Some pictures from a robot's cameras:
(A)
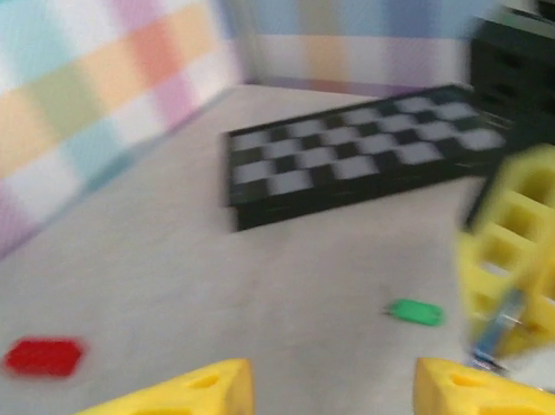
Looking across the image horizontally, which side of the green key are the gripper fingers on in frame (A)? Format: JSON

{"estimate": "left"}

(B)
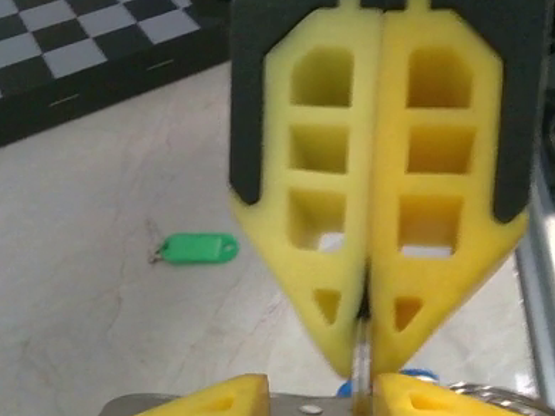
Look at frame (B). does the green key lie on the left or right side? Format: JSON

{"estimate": "left"}

